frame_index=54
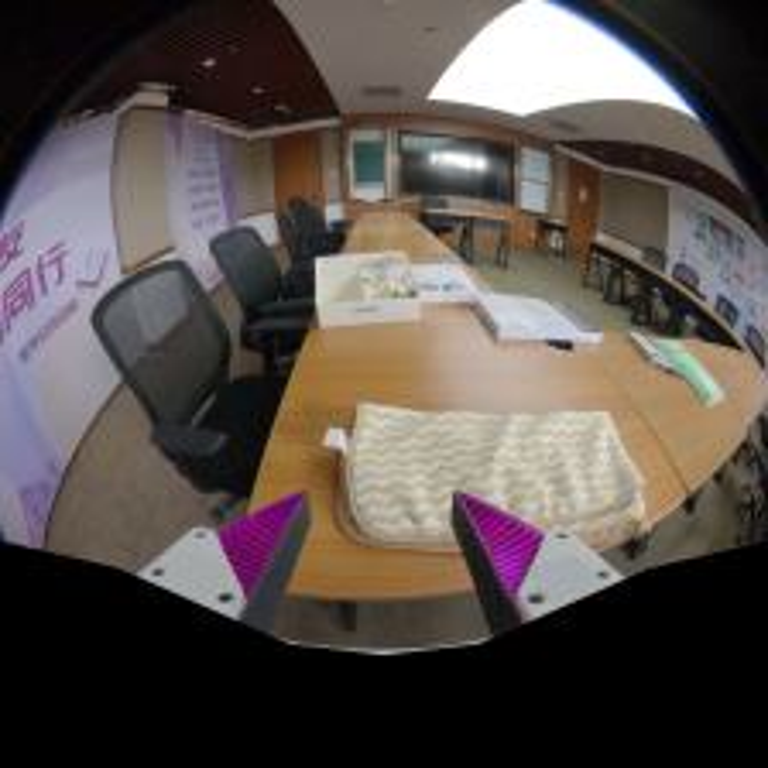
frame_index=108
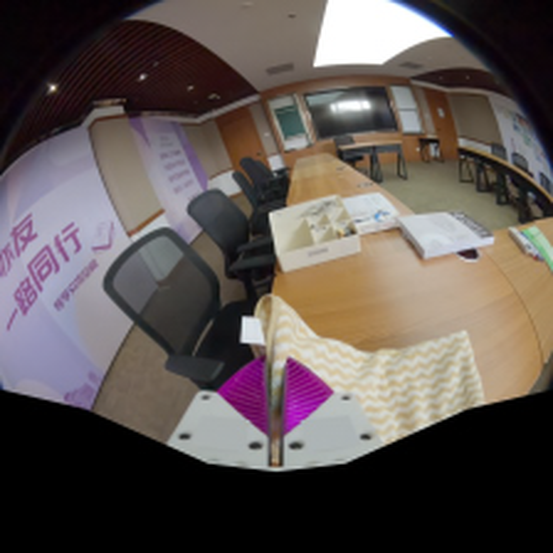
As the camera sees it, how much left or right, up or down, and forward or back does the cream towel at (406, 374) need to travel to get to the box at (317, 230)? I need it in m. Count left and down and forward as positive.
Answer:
[0.073, -0.255, 0.319]
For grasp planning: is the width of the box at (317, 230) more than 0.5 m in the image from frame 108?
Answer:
no
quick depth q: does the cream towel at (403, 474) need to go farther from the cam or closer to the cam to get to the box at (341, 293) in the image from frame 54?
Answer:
farther
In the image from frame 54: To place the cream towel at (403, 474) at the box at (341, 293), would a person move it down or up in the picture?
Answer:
up
